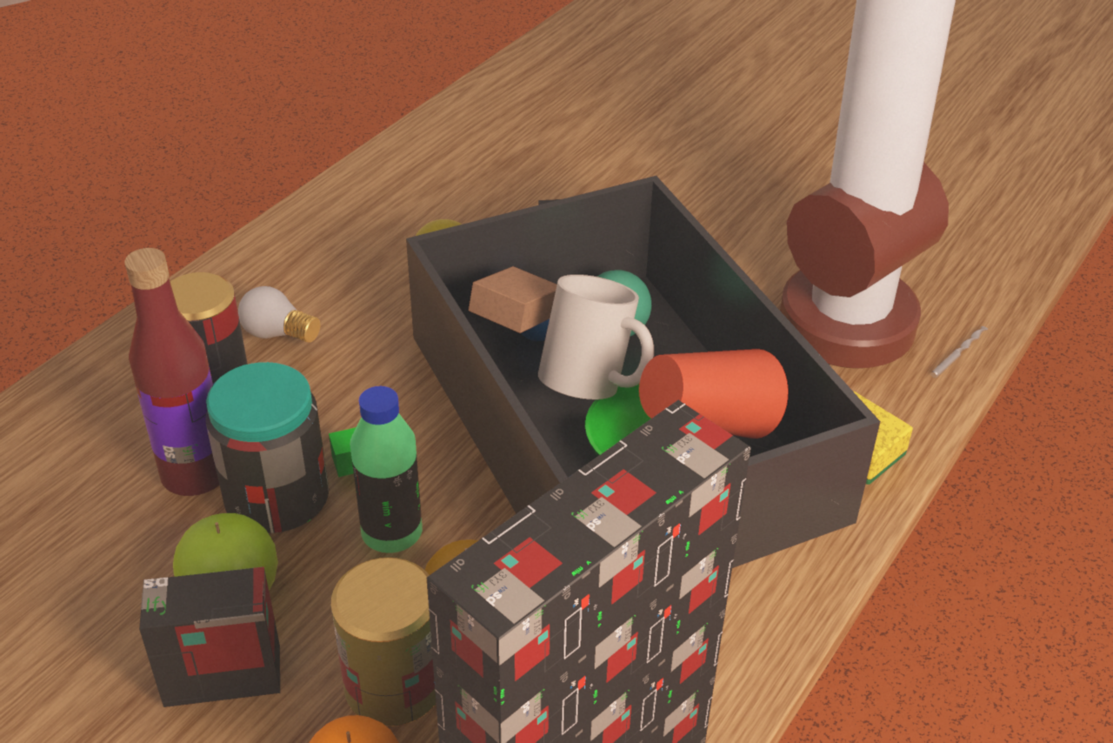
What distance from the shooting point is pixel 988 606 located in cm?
206.5

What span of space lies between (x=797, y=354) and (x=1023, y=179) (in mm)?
555

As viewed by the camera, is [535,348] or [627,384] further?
[535,348]

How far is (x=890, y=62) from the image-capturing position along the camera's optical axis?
3.654 feet

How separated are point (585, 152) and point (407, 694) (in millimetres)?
789

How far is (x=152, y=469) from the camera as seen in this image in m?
1.19

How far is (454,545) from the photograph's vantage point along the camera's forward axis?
104.2cm

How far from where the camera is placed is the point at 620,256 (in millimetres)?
1362

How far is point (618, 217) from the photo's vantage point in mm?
1328

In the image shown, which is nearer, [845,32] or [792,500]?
[792,500]

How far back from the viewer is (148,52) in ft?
10.84

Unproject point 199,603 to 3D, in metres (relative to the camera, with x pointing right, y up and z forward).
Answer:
(-0.253, -0.164, 0.957)

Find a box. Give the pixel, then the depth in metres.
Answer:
(210,636), 0.958 metres

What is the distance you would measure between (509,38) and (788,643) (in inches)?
101.07

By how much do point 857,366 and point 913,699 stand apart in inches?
32.78

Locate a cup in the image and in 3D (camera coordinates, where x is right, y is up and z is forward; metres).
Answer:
[719,388], at (0.130, -0.014, 1.078)

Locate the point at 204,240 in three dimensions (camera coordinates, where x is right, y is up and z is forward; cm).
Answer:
(-71.1, 26.5, 273.5)

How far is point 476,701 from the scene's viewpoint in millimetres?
736

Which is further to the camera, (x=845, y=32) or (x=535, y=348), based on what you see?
(x=845, y=32)
